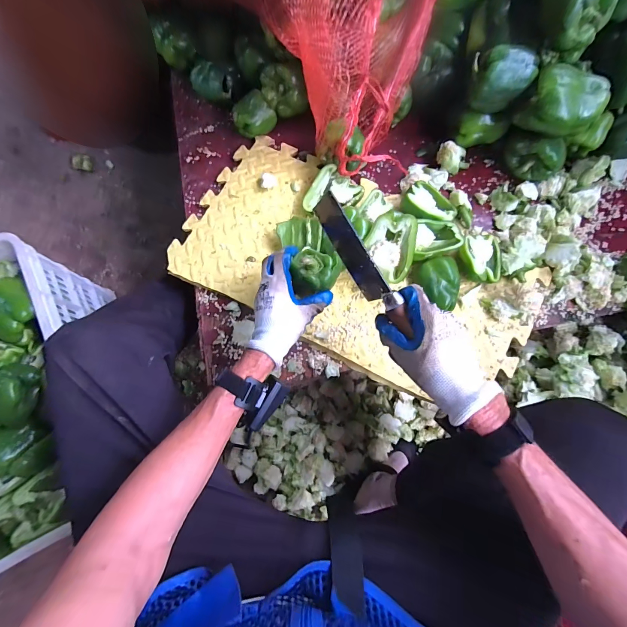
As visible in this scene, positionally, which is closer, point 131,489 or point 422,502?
point 131,489

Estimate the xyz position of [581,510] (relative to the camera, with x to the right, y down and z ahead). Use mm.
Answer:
(216, 159, 255)

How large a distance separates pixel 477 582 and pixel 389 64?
715mm

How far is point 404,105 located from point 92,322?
615 millimetres

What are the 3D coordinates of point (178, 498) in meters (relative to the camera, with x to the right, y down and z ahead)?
(-0.133, 0.182, 0.312)

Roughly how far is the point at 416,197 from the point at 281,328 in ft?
1.03

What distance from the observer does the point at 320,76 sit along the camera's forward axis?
44.9 centimetres

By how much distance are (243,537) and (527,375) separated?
54.7 centimetres

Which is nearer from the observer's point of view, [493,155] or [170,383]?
[170,383]

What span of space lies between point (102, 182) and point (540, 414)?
3.852 feet

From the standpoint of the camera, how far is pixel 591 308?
51.6 cm

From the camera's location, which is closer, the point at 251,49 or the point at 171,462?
the point at 171,462

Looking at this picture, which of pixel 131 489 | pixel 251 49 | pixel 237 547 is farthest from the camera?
pixel 251 49

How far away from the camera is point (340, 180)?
1.793ft

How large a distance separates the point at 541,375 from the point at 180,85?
92.2 centimetres

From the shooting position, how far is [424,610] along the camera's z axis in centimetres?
36.6

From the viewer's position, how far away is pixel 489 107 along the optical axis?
0.51 meters

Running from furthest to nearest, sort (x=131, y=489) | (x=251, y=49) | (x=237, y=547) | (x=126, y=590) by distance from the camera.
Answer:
(x=251, y=49), (x=237, y=547), (x=131, y=489), (x=126, y=590)

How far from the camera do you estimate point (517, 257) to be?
19.77 inches

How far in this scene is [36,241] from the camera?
2.936 feet

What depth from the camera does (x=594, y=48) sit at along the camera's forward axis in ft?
1.65

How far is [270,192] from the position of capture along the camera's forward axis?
0.57 metres

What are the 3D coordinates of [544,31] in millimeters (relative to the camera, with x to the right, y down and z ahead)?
(337, -410, 461)
